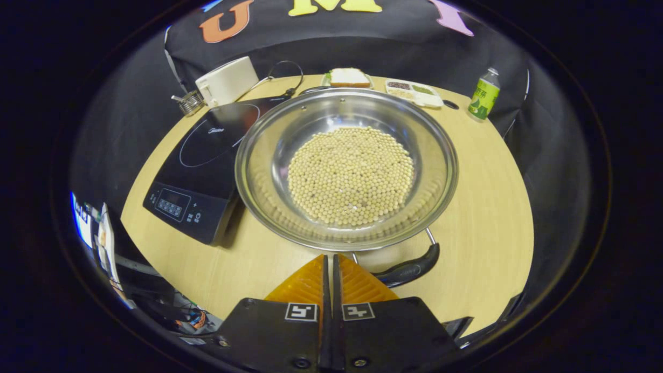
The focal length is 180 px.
As the crow flies, the spot at 460,165 to the white toaster at 227,80 is 66.2 cm.
Looking through the camera, the white toaster at 227,80 is about 36.9 cm away.
As far as I can tell, the spot at 246,246 is 20.8 cm from the camera.
From where the picture was taken, the spot at 292,219 is about 18.6 cm away.
Straight-line distance, the spot at 292,219 to the spot at 346,302: 12.6 cm.
The Euclidean distance from the spot at 366,87 to the spot at 246,246 measures 48.9 cm.
Between the spot at 366,87 and the spot at 211,287, the object deeper in the scene is the spot at 366,87.
